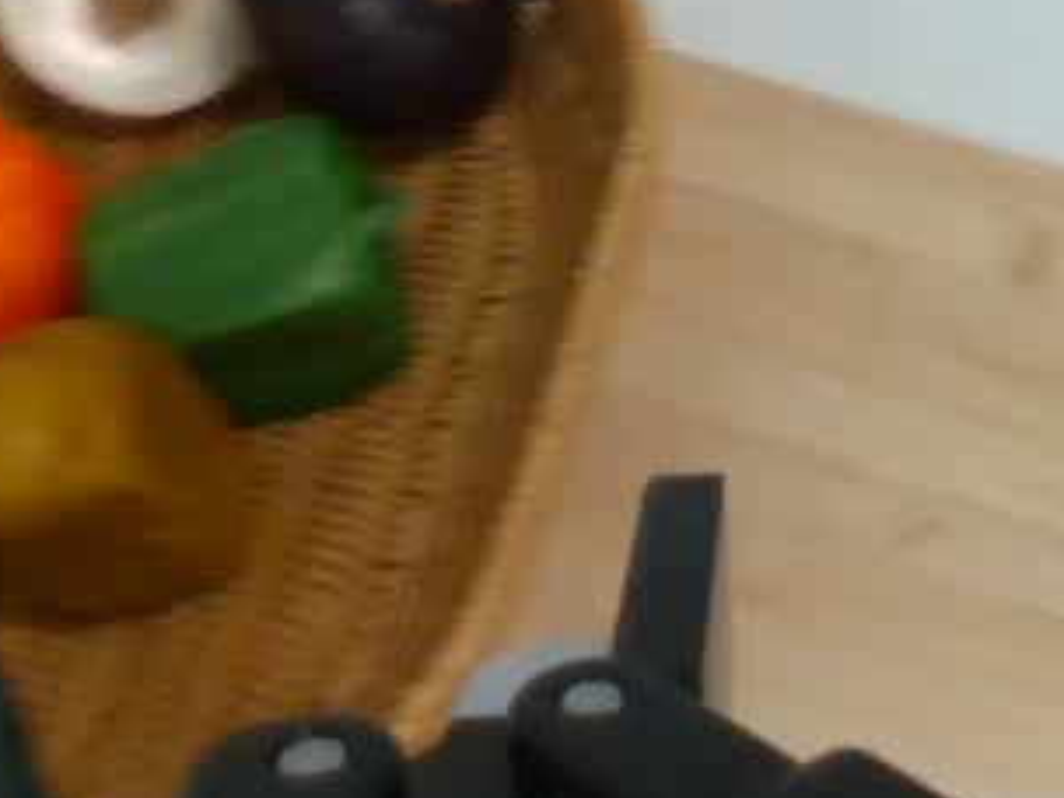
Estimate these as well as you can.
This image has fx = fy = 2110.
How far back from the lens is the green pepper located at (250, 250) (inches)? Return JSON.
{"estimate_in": 21.5}

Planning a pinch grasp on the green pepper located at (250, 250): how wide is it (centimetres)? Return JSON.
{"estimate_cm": 6.8}

